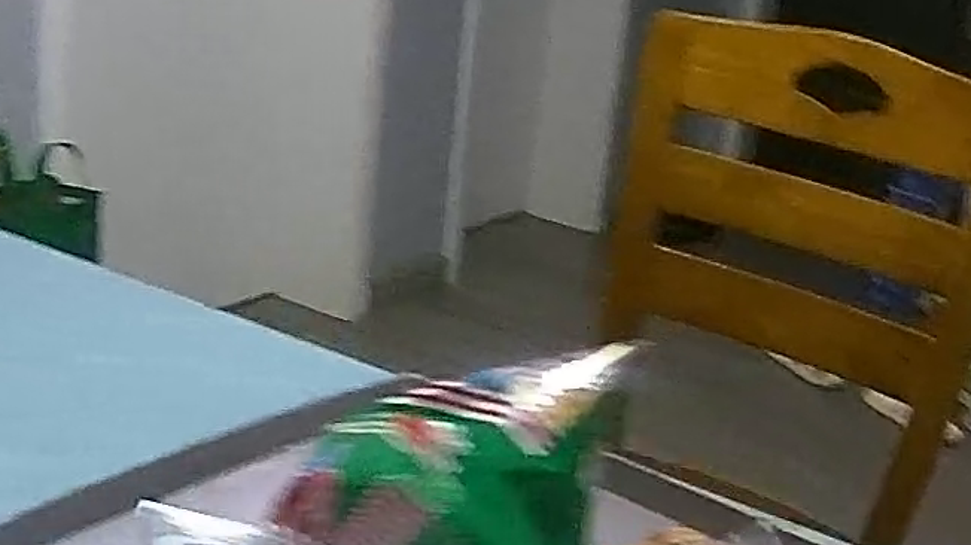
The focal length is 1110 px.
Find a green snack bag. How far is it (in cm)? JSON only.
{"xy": [450, 490], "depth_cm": 25.4}
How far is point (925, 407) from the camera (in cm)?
102.4
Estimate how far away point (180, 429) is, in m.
0.46
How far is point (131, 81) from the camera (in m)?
2.21
